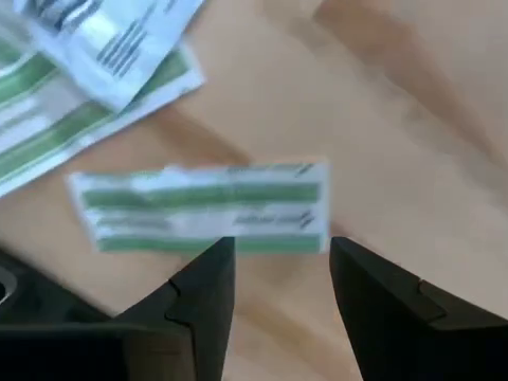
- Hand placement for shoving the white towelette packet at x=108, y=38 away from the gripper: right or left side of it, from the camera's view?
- right
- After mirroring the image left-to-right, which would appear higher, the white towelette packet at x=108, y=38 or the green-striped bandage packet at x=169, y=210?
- the white towelette packet
